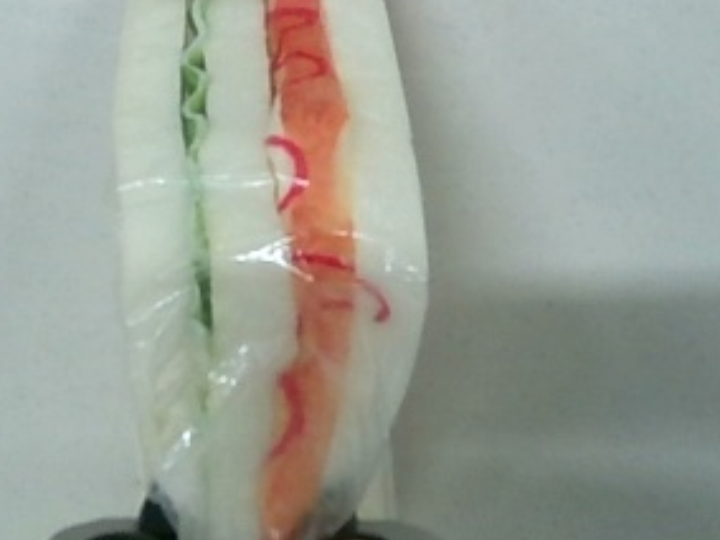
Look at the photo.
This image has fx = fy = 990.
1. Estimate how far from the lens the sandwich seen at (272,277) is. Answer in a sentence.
In camera coordinates, the sandwich seen at (272,277) has a depth of 0.142 metres.
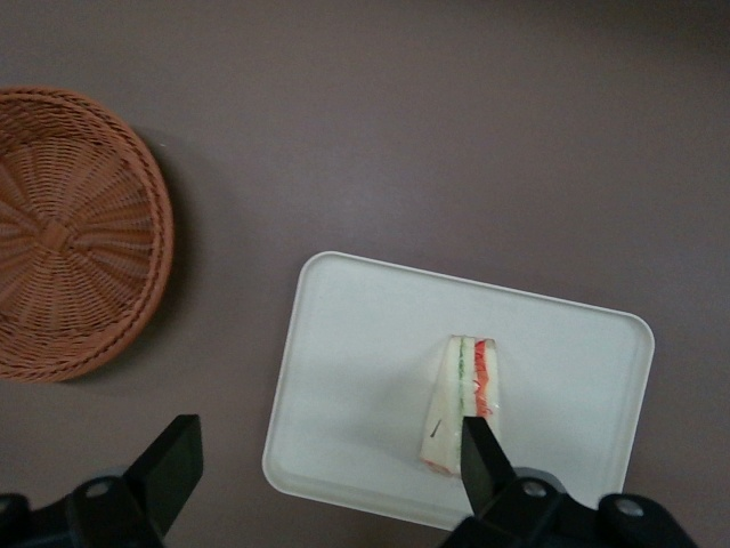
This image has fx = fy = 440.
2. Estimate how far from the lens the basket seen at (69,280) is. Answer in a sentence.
In camera coordinates, the basket seen at (69,280) has a depth of 0.477 metres.
